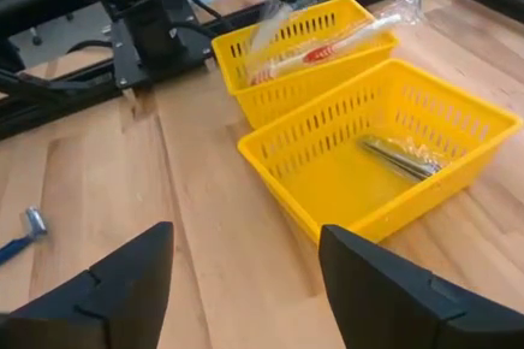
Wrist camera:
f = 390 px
1. If a horizontal line sweeps down the photo from its top edge, which would it touch first, the silvery packet located at (396, 158) or the pink toothbrush located at (319, 54)?
the pink toothbrush
2. A vertical line starts at the photo's centre and slides sideways. To reach a side edge without ever crossing the silvery packet located at (396, 158), which way should it slide, left or right?
left
3. Which answer, right or left, is the mistaken side of the gripper where the silvery packet located at (396, 158) sits in the camera view?
left
4. A curtain is raised over the photo from its bottom edge. Which of the pink toothbrush located at (319, 54) or the silvery packet located at (396, 158) gets covered first?
the silvery packet
